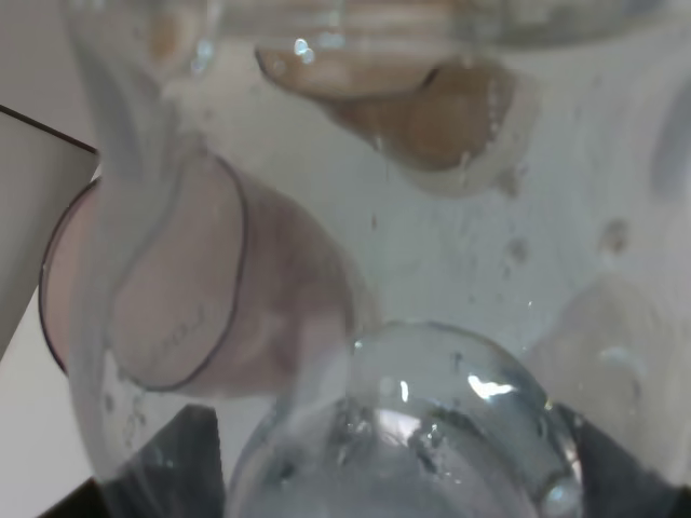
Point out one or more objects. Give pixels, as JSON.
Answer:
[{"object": "bottle", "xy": [432, 433]}, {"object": "amber cup", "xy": [432, 108]}, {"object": "pink cup", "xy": [163, 292]}]

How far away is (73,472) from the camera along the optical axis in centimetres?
28.1

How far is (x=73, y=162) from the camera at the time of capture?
1.068 ft

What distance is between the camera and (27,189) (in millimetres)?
335

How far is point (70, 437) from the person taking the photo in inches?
11.27

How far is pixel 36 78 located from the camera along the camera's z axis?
1.053ft

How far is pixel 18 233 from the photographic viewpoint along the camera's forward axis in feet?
1.096

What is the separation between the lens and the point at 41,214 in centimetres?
33.0
